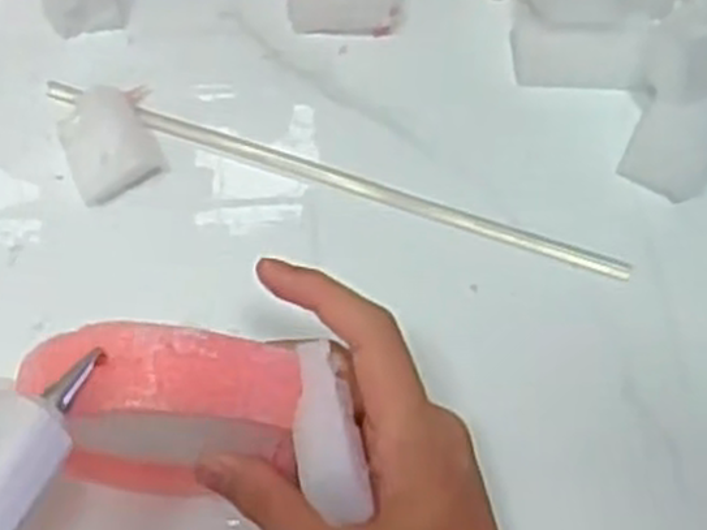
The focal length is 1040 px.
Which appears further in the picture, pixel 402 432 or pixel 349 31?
pixel 349 31

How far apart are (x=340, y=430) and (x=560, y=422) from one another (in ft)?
0.47

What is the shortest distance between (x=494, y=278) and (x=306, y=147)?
0.10 meters

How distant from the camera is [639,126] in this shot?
0.49 meters

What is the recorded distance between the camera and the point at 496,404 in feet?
1.41

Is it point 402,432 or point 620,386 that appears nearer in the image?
point 402,432

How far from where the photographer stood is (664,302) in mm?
451

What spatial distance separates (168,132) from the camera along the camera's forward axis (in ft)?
1.53

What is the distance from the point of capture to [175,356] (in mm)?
304

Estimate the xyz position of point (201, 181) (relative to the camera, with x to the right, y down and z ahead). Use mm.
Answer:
(-68, -37, 460)

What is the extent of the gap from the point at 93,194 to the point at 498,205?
0.18 metres

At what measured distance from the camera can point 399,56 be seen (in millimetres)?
497

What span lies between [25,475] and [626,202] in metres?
0.30

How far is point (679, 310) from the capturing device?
1.474 feet

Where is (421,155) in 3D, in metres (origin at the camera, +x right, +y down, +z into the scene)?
(0.030, -0.049, 0.472)

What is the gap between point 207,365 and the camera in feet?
1.01

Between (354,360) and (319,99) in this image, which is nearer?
(354,360)

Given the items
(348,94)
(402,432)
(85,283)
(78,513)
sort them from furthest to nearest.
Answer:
1. (348,94)
2. (85,283)
3. (78,513)
4. (402,432)

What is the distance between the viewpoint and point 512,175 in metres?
0.47

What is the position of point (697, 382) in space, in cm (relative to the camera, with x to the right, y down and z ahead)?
(13.7, 4.6, 43.8)

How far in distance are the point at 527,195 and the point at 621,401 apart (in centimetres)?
9.6

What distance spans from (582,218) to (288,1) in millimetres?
174

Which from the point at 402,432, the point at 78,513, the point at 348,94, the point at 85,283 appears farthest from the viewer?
the point at 348,94
